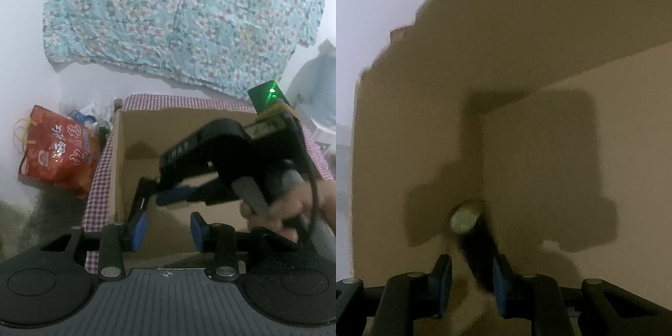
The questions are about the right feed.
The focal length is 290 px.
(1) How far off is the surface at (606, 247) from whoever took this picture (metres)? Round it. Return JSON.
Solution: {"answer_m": 0.16}
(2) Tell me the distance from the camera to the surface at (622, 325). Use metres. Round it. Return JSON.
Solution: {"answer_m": 0.06}
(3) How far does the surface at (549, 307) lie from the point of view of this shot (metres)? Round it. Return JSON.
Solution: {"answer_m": 0.07}
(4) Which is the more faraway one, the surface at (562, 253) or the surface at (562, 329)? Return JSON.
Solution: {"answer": "surface at (562, 253)"}
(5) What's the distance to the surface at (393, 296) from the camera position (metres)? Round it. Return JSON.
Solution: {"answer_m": 0.07}
